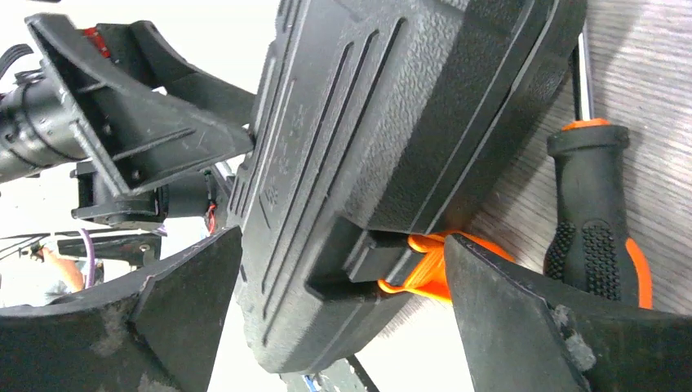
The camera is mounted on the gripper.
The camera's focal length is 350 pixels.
### Which side of the orange latch at (x=426, y=281) is the inner side, facing the large screwdriver at (x=594, y=256), in the image, right or left?
Right.

### Would a gripper nudging the large screwdriver at (x=594, y=256) straight to the image's vertical midline push it right or left?
Left.

